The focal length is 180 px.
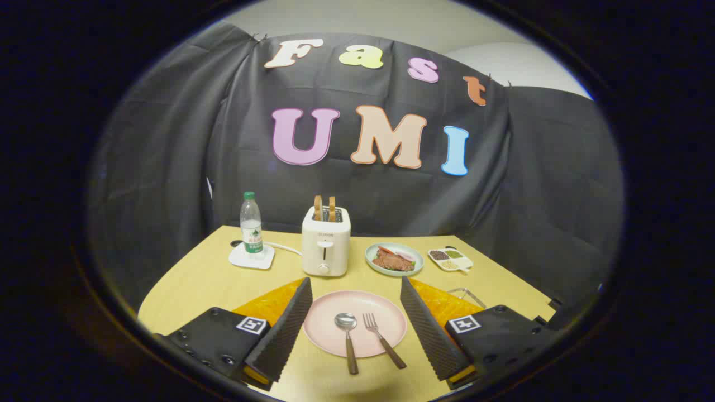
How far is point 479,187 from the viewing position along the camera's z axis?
92.4 centimetres

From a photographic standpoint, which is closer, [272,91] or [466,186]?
[272,91]

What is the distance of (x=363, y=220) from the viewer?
90.2 cm

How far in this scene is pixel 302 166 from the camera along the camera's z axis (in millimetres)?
782

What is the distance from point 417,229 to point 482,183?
20.64 inches

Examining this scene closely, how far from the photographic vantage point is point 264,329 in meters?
0.059

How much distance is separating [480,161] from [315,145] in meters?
0.946

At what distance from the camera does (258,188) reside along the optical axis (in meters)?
0.752

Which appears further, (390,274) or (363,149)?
(363,149)

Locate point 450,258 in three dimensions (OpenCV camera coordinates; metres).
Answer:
(0.351, 0.227, 0.637)

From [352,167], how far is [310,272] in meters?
0.573

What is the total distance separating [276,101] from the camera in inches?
25.82

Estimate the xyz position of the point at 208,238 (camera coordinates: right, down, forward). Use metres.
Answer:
(-0.542, 0.120, 0.468)

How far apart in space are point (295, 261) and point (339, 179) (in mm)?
479

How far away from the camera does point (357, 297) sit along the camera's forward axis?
14.63 inches

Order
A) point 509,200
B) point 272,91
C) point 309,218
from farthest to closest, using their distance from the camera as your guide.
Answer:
point 509,200 → point 272,91 → point 309,218

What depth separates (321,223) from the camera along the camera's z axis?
0.435 m
